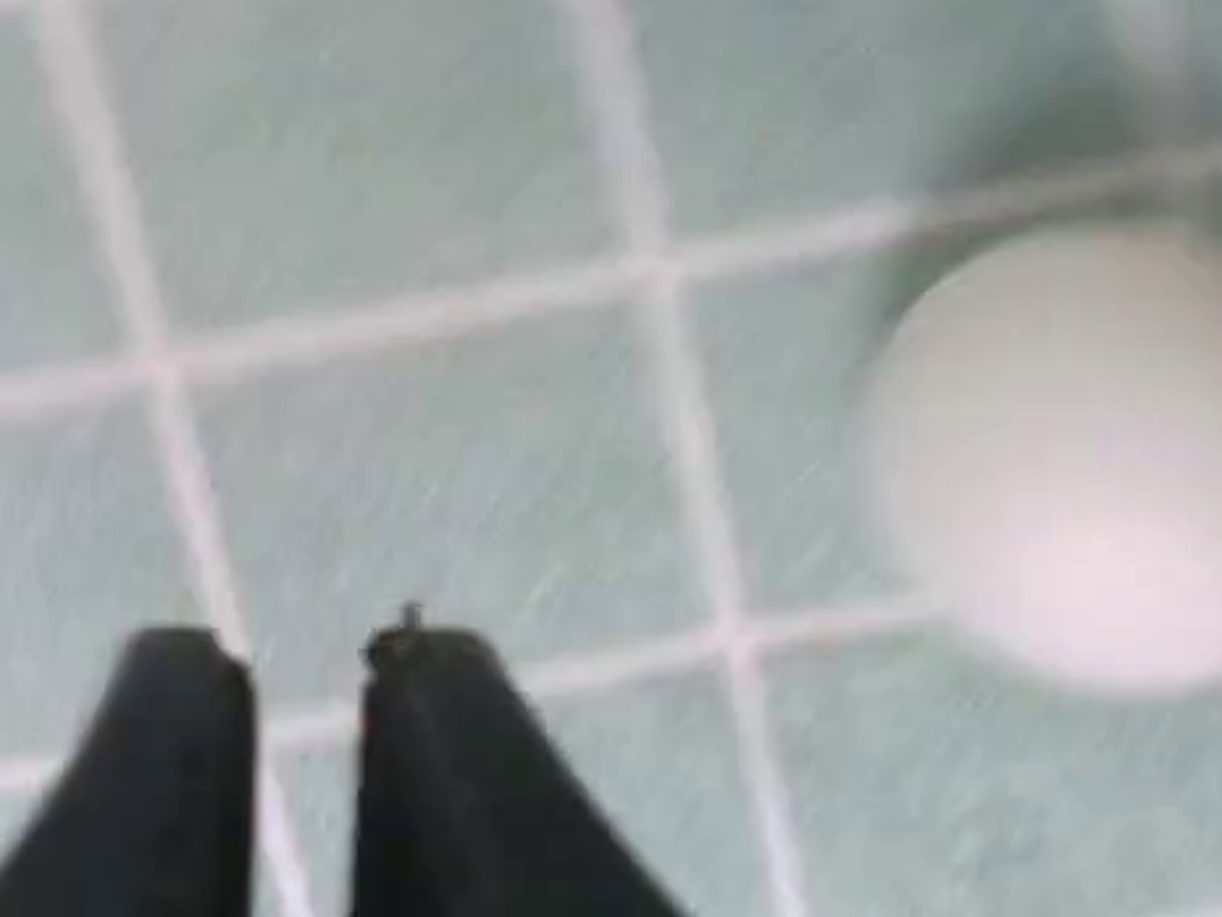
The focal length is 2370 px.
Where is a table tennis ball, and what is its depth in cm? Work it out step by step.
Location: (1110, 413)
Opposite edges: (1012, 660), (1218, 249)
Apparent size = sqrt((1218 - 1012)^2 + (660 - 249)^2) = 460 px
Actual size: about 4.3 cm
Distance = focal length * actual size / apparent size = 2370 * 4.3 / 460 = 22.2 cm
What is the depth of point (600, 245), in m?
0.217
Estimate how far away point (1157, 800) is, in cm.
22.9
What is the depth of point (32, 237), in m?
0.218
